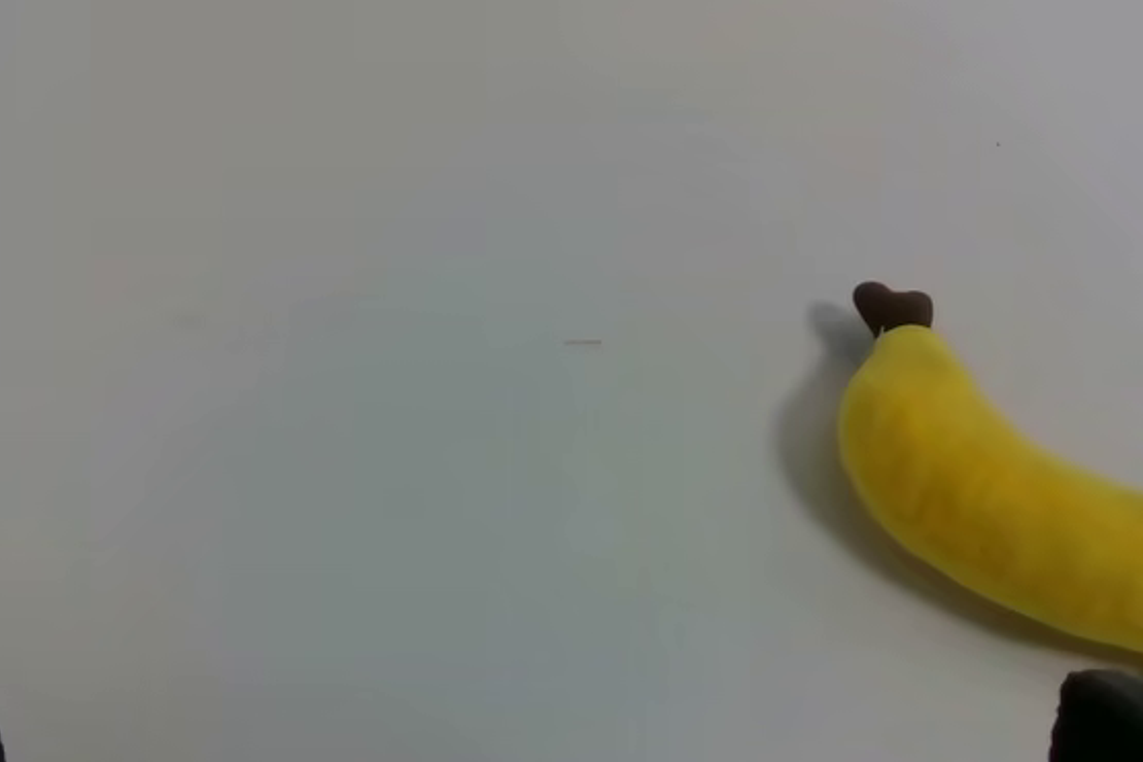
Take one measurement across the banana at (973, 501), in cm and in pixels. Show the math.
Physical size ≈ 4.8 cm
Edges: (921, 559), (1029, 440)
Apparent size = √((1029 − 921)² + (559 − 440)²) = 161 px
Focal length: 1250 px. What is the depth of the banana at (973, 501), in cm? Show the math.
Distance = focal length × physical size / apparent size = 1250 × 4.8 / 161 = 37.3 cm
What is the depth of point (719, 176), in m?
0.50
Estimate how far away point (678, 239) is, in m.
0.48
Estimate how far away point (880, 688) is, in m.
0.38
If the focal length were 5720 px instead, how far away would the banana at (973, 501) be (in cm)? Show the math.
Distance = focal length × physical size / apparent size = 5720 × 4.8 / 161 = 170.5 cm
